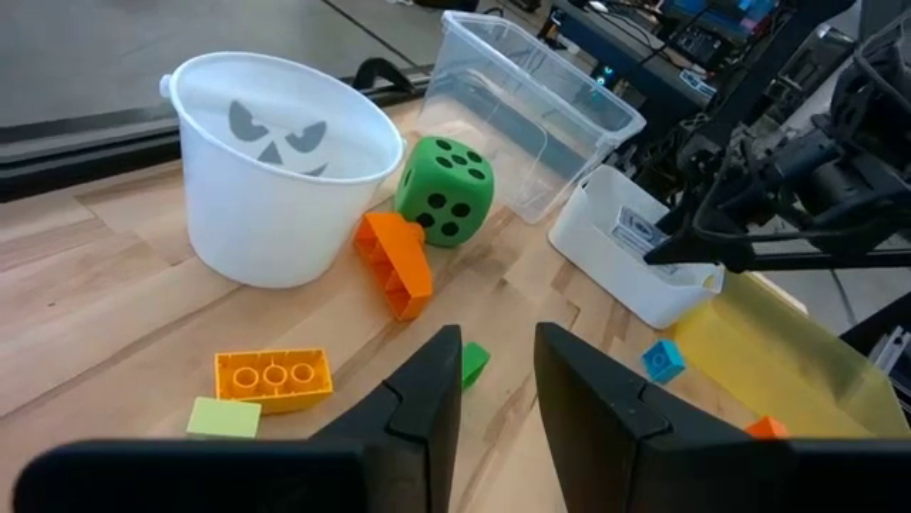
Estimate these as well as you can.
Prompt: Starting a slow upward pan at the bottom of the picture, which would a viewer see before the other: the pale green block seen at [219, 418] or the green die seen at [444, 194]?
Response: The pale green block.

Prompt: Should a planner that only sees the right half of the picture be able to grasp the pale green block seen at [219, 418]?
Response: No.

Prompt: If the pale green block seen at [219, 418] were nudged slightly to the right from the camera's view, would the pale green block seen at [219, 418] and the green die seen at [444, 194] end up closer together or further apart?
Response: Closer together.

Prompt: If this scene were split into depth-ordered layers for compositing, would the layer for the pale green block seen at [219, 418] sit below the layer for the green die seen at [444, 194]?
Response: No.

Prompt: Considering only the orange block seen at [387, 235] and the pale green block seen at [219, 418], is the orange block seen at [387, 235] in the foreground or the background?
Response: The background.

Prompt: For the orange block seen at [387, 235] to stay on its side of the gripper but get farther away, must it move right or left in the camera's view?
Response: Left.

